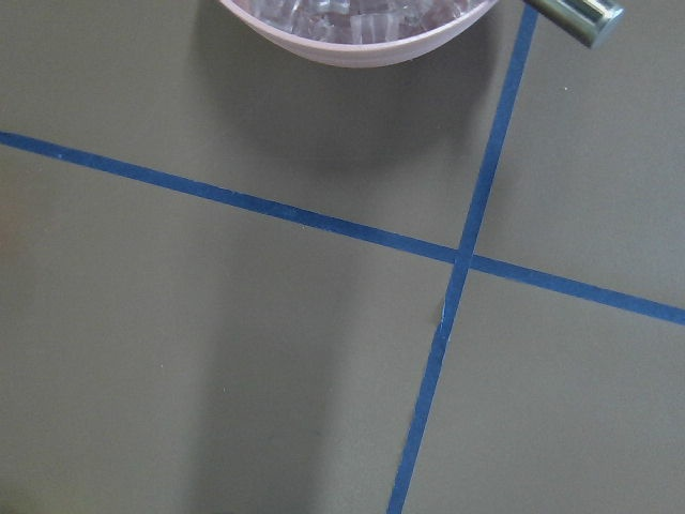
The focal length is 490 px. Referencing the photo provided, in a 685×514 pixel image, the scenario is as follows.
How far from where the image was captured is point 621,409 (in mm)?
335

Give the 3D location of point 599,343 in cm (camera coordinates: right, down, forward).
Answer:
(17.5, 6.0, 33.6)

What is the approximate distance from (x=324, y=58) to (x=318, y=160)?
89 millimetres

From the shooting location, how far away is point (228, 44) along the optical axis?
35.2cm

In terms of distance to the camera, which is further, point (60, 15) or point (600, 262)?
point (60, 15)

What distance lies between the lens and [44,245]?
36.0 centimetres

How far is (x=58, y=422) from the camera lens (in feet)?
1.179

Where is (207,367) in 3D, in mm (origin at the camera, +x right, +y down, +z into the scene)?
(-97, 81, 353)

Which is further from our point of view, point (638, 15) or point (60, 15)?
point (60, 15)

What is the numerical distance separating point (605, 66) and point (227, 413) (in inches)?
14.04

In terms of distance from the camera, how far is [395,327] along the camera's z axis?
1.132 feet

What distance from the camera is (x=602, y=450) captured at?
33.6cm

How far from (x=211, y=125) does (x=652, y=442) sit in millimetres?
376

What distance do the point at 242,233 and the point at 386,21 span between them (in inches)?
6.60

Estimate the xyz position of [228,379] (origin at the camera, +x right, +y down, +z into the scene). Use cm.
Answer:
(-8.1, 8.9, 35.2)

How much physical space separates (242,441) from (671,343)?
30.4cm

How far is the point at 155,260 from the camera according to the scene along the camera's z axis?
355 millimetres

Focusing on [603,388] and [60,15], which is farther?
[60,15]

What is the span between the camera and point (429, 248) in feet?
1.126

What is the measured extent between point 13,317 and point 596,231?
0.420 meters

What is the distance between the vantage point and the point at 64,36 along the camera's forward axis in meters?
0.359
